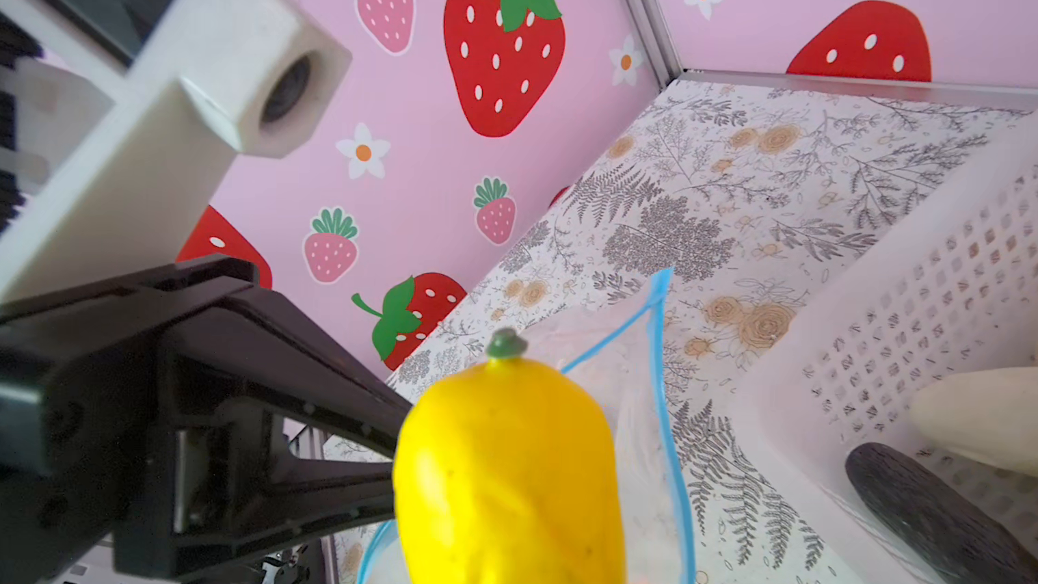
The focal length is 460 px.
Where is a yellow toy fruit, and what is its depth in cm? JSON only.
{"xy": [504, 464], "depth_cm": 6.6}
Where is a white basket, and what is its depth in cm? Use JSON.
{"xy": [933, 308], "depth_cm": 24.9}
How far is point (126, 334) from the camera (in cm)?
9.6
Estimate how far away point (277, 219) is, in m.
0.579
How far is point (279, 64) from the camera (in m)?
0.094
